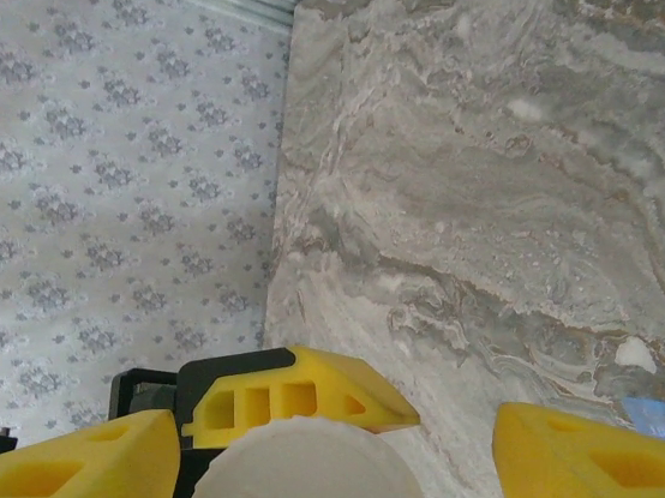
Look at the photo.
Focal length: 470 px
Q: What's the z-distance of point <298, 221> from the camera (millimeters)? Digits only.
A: 643
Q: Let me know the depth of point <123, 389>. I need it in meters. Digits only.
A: 0.164
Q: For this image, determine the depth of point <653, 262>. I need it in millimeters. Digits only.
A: 255
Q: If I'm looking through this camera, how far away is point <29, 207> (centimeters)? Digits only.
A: 60.7
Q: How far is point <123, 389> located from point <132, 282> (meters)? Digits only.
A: 0.554
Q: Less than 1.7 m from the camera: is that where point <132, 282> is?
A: Yes
